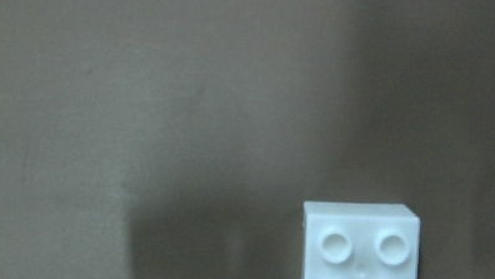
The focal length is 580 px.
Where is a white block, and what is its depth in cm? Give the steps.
Position in the image: (360, 252)
Endpoints: (303, 262), (416, 265)
Apparent size = √((416 - 303)² + (265 - 262)²) = 113 px
Real size ≈ 3.2 cm
Depth = focal length × real size / apparent size = 580 × 3.2 / 113 = 16.4 cm
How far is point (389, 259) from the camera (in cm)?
16.6
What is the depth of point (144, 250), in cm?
18.6
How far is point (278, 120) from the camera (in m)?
0.18
